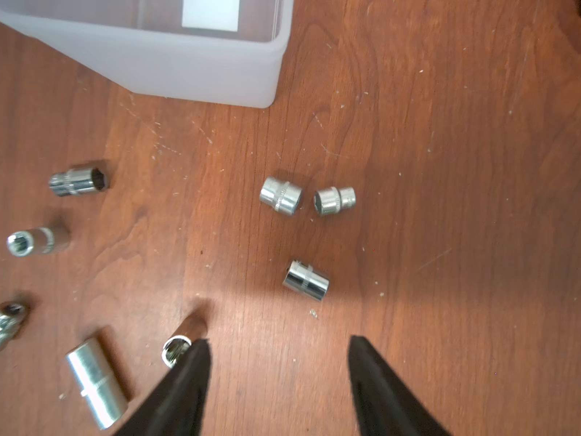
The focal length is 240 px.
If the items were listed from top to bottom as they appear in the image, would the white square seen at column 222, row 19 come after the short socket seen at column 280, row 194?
no

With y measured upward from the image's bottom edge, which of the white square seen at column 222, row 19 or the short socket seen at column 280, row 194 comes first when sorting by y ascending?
the short socket

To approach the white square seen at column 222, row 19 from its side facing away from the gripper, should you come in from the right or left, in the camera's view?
left

